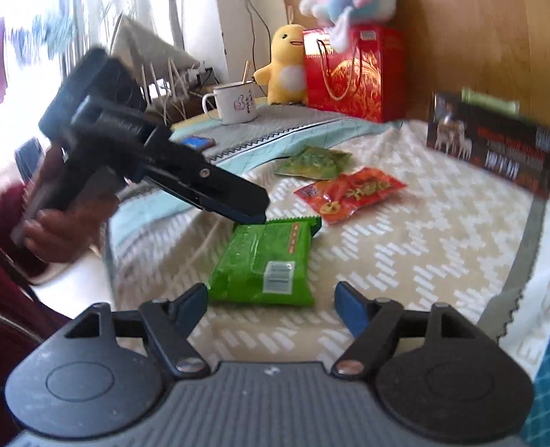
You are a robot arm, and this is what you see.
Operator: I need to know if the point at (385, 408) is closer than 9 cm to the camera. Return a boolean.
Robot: True
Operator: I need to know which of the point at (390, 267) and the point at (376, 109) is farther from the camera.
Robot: The point at (376, 109)
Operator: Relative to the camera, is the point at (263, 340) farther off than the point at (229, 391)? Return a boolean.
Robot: True
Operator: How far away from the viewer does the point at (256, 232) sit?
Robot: 18.6 cm
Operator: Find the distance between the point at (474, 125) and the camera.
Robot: 25.7 cm
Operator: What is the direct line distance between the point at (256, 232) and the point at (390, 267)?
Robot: 9.5 cm
